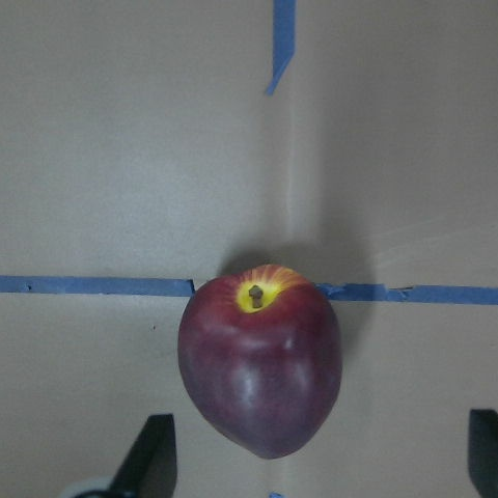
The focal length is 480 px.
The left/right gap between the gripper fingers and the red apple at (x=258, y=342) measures 0.9 inches left.
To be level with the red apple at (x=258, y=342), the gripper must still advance 1.6 inches.
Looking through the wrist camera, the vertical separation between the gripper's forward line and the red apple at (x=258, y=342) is 0.6 inches up.
